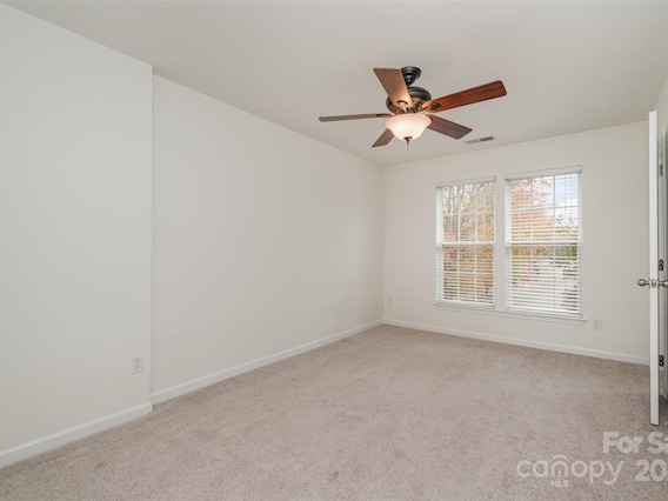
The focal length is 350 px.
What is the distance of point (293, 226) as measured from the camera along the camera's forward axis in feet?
13.3

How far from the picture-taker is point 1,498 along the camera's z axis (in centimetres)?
177

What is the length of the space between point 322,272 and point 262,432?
92.7 inches

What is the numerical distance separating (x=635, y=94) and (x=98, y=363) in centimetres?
476

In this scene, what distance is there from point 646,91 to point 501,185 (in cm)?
176

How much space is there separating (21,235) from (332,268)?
311 centimetres

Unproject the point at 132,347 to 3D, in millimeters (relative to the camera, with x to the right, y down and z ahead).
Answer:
(-1462, 707, 2609)

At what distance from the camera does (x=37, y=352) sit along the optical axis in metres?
2.18

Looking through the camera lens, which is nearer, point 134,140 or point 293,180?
point 134,140

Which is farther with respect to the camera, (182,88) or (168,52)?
(182,88)

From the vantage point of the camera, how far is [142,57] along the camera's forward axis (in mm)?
2580

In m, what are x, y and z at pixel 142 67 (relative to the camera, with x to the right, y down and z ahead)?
(-1.41, -1.35, 2.65)

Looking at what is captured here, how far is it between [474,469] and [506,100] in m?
2.94

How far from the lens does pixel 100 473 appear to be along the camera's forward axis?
6.42ft

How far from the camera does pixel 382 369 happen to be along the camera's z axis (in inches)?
138

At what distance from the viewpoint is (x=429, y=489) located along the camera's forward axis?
1745 millimetres

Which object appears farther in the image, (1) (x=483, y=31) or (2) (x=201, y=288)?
(2) (x=201, y=288)

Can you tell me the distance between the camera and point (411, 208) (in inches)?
211

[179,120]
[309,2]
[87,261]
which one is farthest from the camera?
[179,120]

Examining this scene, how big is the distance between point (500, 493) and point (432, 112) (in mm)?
2288

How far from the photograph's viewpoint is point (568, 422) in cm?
238

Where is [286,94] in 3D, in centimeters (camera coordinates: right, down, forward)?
(-42, -138, 311)

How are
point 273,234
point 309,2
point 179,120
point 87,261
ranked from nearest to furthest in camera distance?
point 309,2, point 87,261, point 179,120, point 273,234
